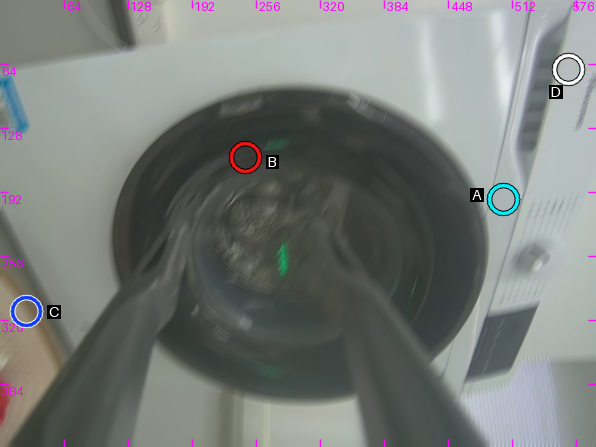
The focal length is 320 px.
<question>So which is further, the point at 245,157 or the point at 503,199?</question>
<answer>The point at 503,199.</answer>
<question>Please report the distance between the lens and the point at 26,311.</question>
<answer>That's 36.5 cm.</answer>
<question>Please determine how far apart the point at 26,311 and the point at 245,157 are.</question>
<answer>Estimated: 34.8 cm.</answer>
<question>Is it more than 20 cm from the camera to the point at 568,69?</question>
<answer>yes</answer>
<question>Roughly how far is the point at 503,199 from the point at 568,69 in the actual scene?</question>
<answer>Just about 16.2 cm.</answer>
